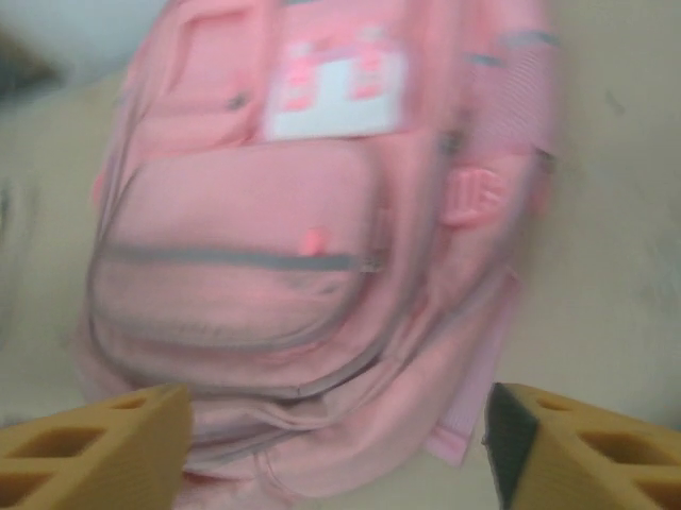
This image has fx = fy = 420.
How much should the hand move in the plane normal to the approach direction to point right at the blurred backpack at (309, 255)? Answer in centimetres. Left by 2.1 centimeters / down by 3.7 centimeters.
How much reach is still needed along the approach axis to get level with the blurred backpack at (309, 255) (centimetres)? 15.4 centimeters.
